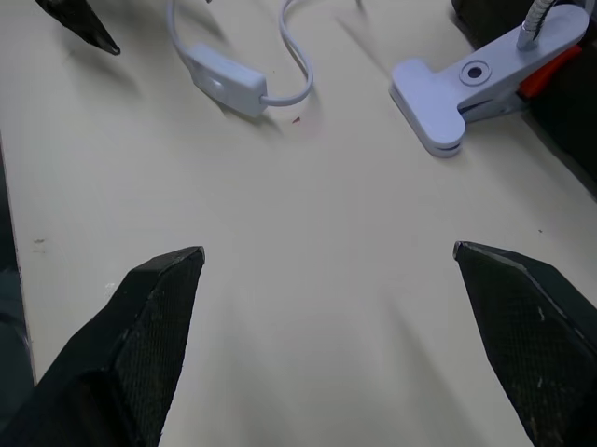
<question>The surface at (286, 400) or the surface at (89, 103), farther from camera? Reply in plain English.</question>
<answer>The surface at (89, 103) is more distant.</answer>
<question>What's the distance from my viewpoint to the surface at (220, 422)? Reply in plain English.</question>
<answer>Looks like 14.3 centimeters.</answer>
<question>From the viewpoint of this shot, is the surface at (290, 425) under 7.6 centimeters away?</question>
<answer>No.</answer>
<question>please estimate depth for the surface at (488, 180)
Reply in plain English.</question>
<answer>Around 23.8 centimeters.</answer>
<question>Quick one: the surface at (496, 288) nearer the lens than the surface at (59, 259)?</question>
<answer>Yes.</answer>
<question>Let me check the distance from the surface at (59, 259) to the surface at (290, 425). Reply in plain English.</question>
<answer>The distance is about 13.6 centimeters.</answer>
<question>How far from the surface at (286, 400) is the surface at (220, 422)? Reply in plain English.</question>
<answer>Straight line: 2.9 centimeters.</answer>
